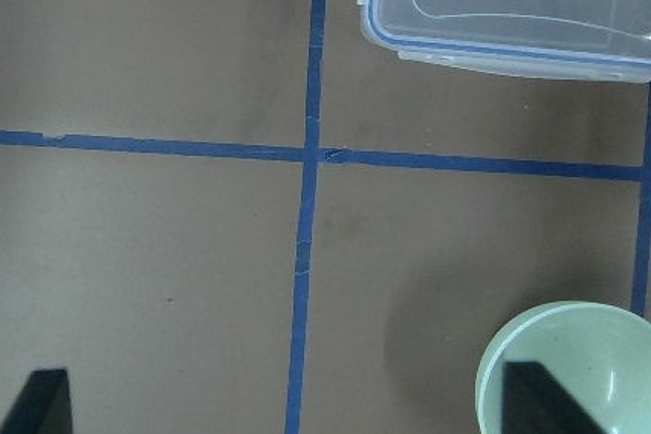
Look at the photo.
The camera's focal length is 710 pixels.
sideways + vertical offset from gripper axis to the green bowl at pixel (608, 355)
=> right by 25.1 cm, down by 13.2 cm
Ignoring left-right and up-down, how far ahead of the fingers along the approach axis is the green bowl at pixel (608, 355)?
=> about 31.9 cm
